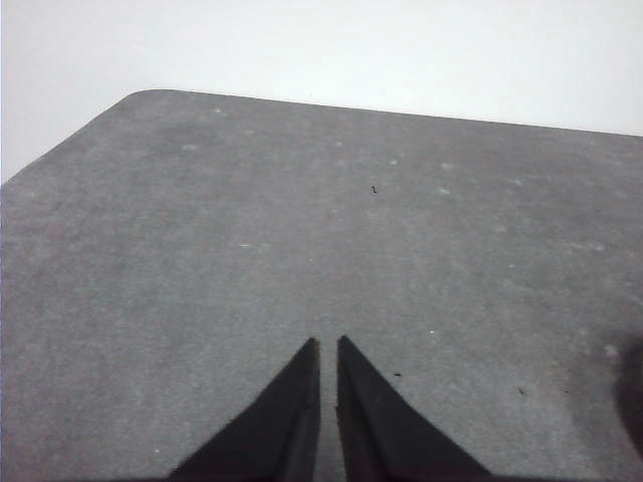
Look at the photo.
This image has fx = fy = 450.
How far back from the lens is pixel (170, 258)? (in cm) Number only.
34.2
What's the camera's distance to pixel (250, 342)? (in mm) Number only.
280
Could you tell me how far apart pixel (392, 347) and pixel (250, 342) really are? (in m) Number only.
0.088
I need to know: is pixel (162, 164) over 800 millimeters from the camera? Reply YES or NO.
NO.
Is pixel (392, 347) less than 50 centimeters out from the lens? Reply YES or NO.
YES.
